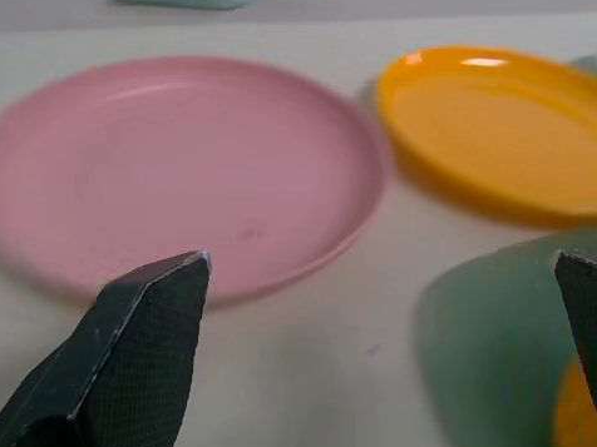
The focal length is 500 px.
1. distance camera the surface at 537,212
About 0.251 meters from the camera.
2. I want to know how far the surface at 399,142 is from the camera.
Depth: 0.283 meters.
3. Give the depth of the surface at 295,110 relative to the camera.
0.308 meters, roughly.
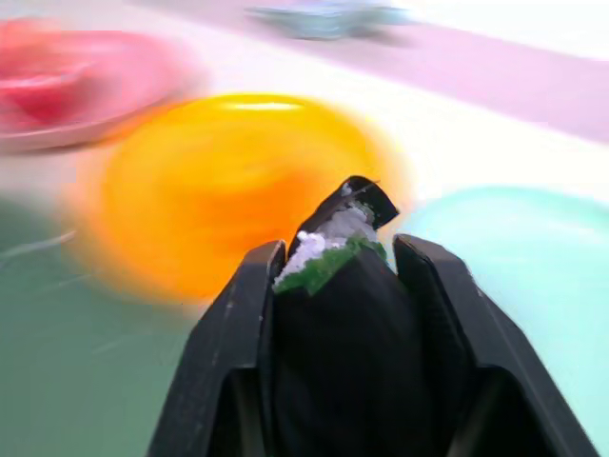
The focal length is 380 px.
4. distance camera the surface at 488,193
About 0.233 meters from the camera.
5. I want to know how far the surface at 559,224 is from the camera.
Depth: 0.220 meters.
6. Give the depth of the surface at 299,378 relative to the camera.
0.068 meters, roughly.
